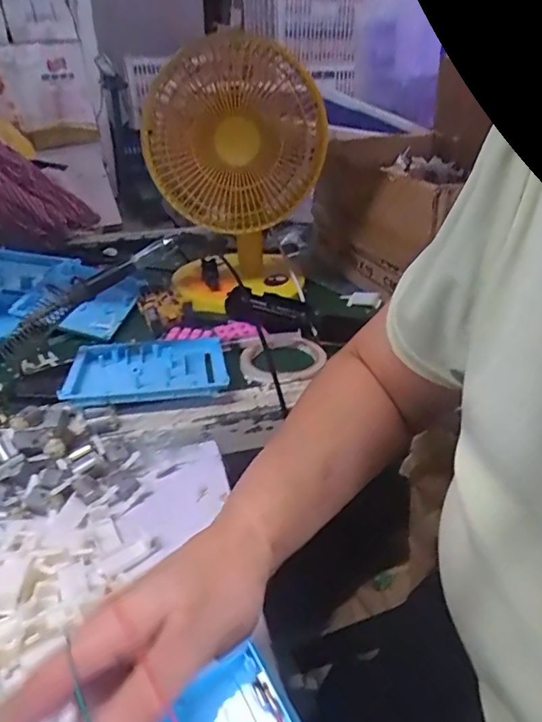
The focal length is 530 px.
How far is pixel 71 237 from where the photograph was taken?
925mm

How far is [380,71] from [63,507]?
5.592 ft

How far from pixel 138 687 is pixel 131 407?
1.102ft

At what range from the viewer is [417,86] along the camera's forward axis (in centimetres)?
173.0

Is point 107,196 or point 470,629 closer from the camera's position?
point 470,629

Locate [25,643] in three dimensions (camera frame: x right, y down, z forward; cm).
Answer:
(-15.1, 17.4, 32.9)

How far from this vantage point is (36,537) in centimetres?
39.4

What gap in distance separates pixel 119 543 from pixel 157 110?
1.604 ft

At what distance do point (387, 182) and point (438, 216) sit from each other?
0.273ft

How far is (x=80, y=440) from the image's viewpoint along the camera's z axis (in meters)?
0.489

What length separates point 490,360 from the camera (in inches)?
10.57

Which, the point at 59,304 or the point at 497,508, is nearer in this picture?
the point at 497,508

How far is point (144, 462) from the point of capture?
0.479 metres

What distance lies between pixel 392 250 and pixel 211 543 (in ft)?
1.689

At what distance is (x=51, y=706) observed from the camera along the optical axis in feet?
0.727

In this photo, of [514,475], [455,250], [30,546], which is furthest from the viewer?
[30,546]

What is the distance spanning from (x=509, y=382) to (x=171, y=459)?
0.320m

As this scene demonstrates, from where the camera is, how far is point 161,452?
0.492m

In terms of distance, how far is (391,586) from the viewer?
900 millimetres

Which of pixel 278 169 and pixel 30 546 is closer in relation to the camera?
pixel 30 546

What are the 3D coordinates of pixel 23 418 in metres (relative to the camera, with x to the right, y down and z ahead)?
(-0.231, 0.054, 0.500)

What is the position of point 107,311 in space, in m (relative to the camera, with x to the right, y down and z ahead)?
(-0.219, -0.067, 0.712)

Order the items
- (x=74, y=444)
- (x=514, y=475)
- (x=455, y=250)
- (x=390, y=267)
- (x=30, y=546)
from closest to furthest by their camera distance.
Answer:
(x=514, y=475) < (x=455, y=250) < (x=30, y=546) < (x=74, y=444) < (x=390, y=267)
